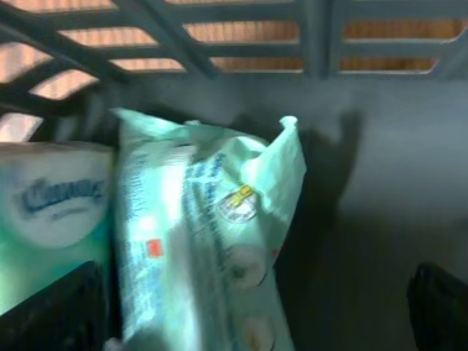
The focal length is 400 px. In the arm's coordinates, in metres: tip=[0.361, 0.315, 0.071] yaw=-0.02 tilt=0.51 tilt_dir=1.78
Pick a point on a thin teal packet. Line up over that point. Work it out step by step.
Thin teal packet: at (208, 187)
Where the gripper would land: (252, 280)
Offset right in the image ≈ -0.011 m
Offset up in the image ≈ 0.023 m
Image right, in the arm's axes = (cos(yaw), sin(yaw)) = (cos(-0.02), sin(-0.02)) = (1.000, -0.020)
Image up, in the arm's axes = (-sin(yaw), cos(yaw)) = (0.020, 1.000)
Move = offset right × image right + offset up × image up = -0.011 × (1.000, -0.020) + 0.023 × (0.020, 1.000) = (-0.011, 0.023) m
Target = tip + move = (0.361, 0.315) + (-0.011, 0.023) = (0.350, 0.338) m
Length of the move = √((-0.011)² + 0.023²) = 0.025 m
Lined up to begin with (within 0.02 m)? 0.025 ≥ 0.02, so no
